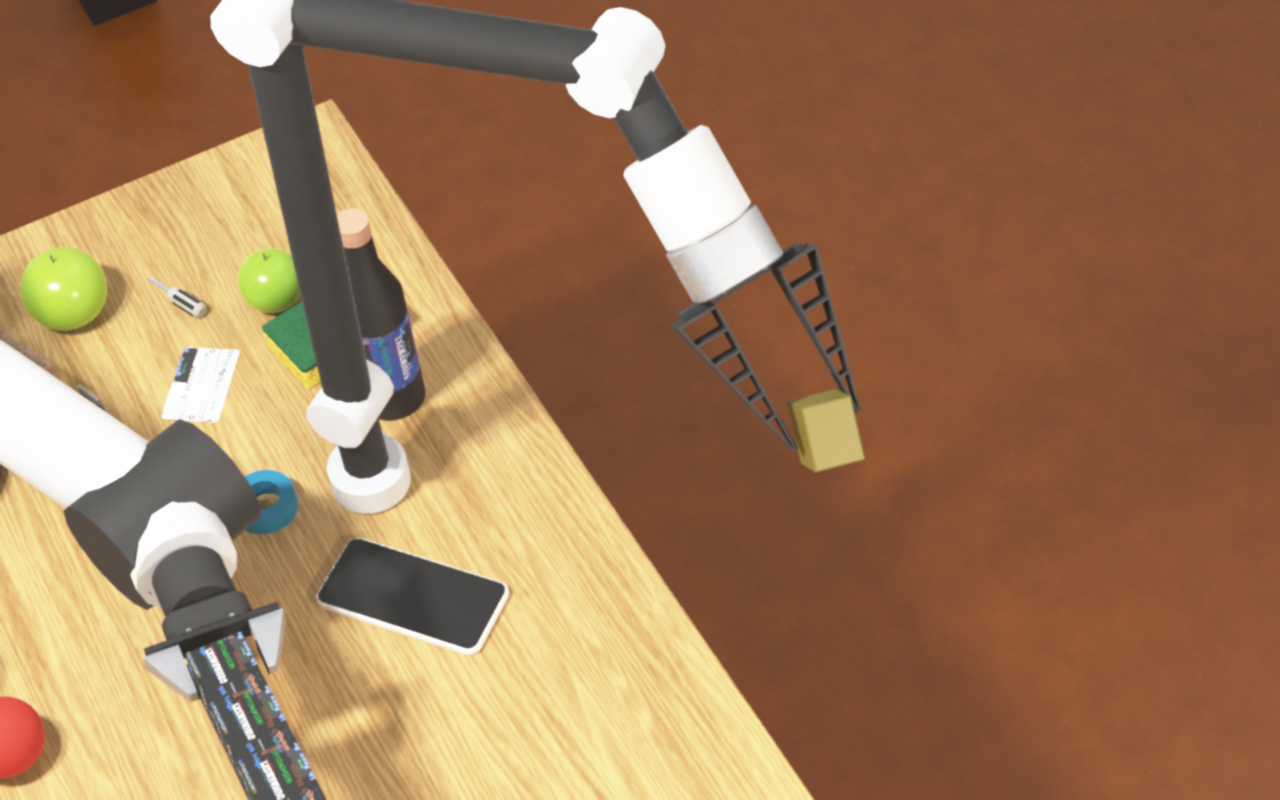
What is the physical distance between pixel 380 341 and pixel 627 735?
0.41m

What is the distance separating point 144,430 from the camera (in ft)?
6.68

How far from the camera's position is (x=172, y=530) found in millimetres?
1718

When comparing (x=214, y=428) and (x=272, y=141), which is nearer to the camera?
(x=272, y=141)

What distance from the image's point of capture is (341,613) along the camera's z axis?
188.9 cm

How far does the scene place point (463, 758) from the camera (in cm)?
179.5

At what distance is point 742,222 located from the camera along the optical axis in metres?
1.59

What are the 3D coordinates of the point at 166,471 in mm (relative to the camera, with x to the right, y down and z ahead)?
(-373, 56, 1750)

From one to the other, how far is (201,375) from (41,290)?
0.550ft

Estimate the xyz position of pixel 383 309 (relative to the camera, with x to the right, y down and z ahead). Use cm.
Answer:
(-22.1, -7.8, 191.5)

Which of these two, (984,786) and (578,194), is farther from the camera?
(578,194)

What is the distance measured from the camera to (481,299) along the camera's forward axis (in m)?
3.14

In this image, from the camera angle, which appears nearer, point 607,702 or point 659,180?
point 659,180

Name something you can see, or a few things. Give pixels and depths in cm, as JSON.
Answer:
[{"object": "block", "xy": [826, 430], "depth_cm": 161.1}]

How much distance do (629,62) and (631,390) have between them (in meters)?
1.48

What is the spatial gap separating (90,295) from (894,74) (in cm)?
162.7

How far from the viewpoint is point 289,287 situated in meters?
2.08

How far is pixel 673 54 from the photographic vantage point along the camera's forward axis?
343.9cm
